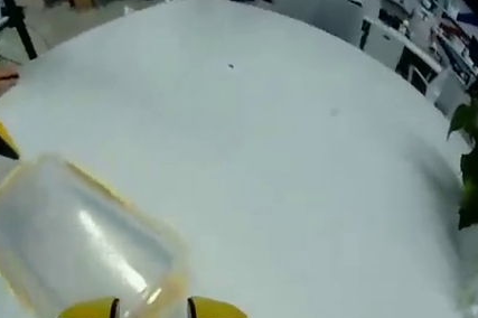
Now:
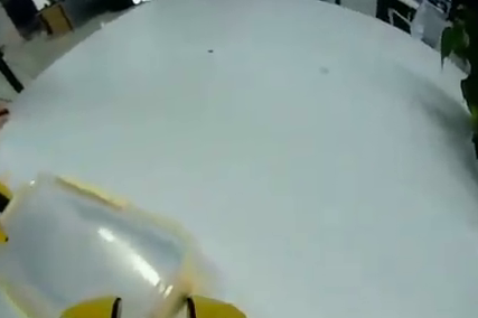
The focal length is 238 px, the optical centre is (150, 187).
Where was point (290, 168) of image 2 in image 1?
[281, 197]
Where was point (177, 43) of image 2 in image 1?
[199, 48]
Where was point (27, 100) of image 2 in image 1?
[38, 68]
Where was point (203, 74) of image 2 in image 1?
[218, 86]
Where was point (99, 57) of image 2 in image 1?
[119, 43]
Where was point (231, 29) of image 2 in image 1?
[254, 48]
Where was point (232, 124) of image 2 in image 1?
[236, 143]
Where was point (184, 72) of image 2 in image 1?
[200, 79]
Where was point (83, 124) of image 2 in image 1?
[91, 107]
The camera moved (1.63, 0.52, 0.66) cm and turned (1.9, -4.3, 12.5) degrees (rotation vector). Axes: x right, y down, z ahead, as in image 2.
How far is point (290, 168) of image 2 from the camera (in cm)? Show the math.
Match in image 1: (281, 197)
Lens distortion: too large to triangulate
Estimated depth ≈ 21.7 cm
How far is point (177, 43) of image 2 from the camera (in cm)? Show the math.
Match in image 1: (199, 48)
Lens distortion: too large to triangulate
Estimated depth ≈ 44.6 cm
